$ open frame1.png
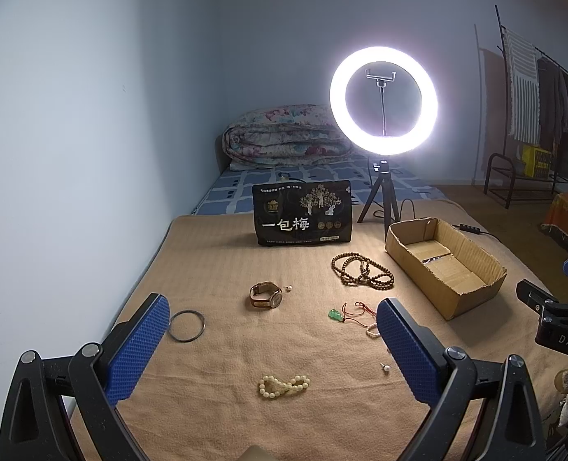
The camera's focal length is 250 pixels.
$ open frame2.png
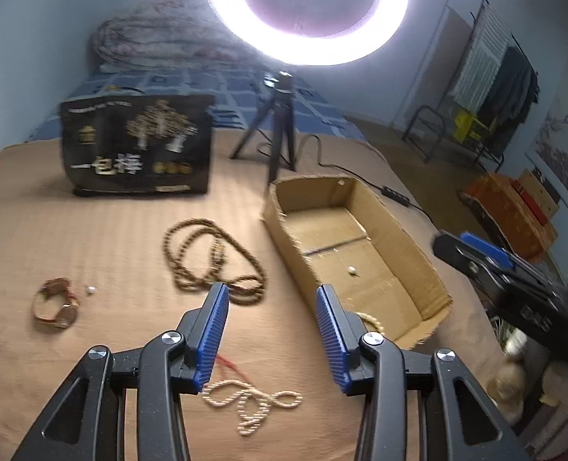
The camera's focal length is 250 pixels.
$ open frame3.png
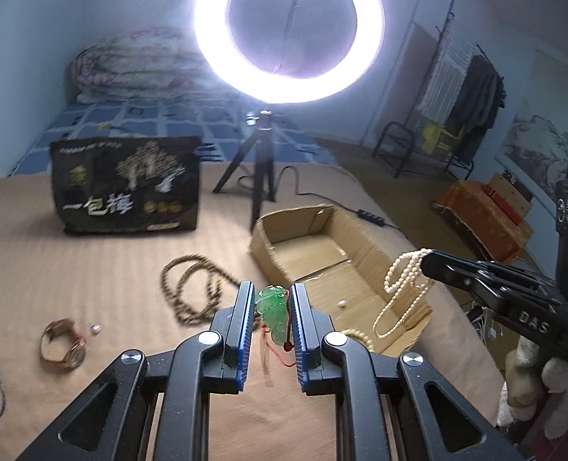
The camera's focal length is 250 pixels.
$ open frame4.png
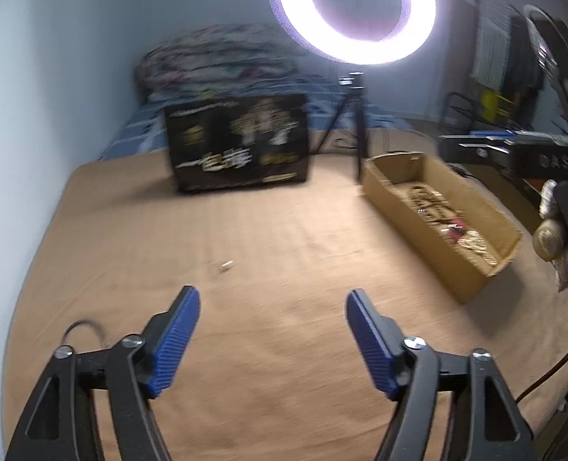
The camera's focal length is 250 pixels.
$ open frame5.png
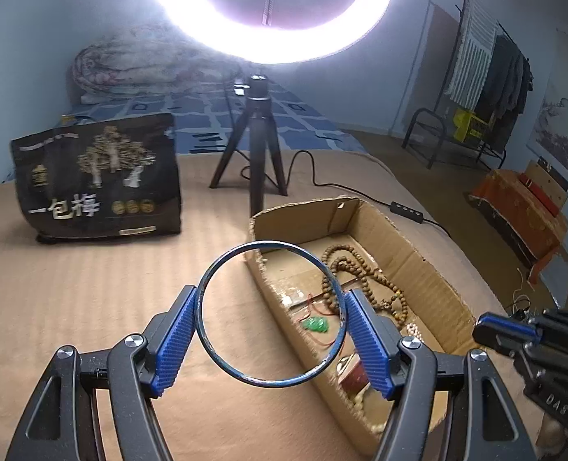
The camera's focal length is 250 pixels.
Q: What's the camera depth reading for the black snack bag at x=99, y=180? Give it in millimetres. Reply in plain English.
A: From the viewpoint of this photo, the black snack bag at x=99, y=180 is 236 millimeters away.
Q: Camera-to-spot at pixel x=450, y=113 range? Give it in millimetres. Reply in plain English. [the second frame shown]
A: The spot at pixel x=450, y=113 is at a depth of 1699 millimeters.
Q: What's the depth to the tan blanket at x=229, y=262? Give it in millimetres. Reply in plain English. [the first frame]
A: Measured from the camera, the tan blanket at x=229, y=262 is 572 millimeters away.
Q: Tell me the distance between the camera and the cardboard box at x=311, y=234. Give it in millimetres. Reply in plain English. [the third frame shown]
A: The depth of the cardboard box at x=311, y=234 is 467 millimeters.
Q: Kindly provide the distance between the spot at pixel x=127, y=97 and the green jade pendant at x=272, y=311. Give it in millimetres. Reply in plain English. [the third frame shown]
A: The 3D distance between the spot at pixel x=127, y=97 and the green jade pendant at x=272, y=311 comes to 1100 millimeters.
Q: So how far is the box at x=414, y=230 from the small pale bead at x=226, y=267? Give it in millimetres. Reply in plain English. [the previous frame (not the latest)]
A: The segment joining the box at x=414, y=230 and the small pale bead at x=226, y=267 has a length of 251 millimeters.
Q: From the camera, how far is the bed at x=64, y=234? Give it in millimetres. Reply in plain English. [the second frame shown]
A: The camera is separated from the bed at x=64, y=234 by 253 millimeters.
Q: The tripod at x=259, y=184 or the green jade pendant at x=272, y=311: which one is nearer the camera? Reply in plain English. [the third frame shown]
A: In the comparison between the tripod at x=259, y=184 and the green jade pendant at x=272, y=311, the closer to the camera is the green jade pendant.
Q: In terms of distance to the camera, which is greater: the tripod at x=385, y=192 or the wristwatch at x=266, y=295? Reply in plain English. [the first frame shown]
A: Comparing the wristwatch at x=266, y=295 and the tripod at x=385, y=192, the more distant object is the tripod.
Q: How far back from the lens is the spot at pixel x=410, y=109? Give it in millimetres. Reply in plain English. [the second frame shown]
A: The depth at the spot at pixel x=410, y=109 is 1920 millimeters.
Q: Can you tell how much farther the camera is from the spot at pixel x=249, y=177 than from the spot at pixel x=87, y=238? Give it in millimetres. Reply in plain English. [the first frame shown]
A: The additional distance from the camera to the spot at pixel x=249, y=177, beyond the spot at pixel x=87, y=238, is 876 millimeters.
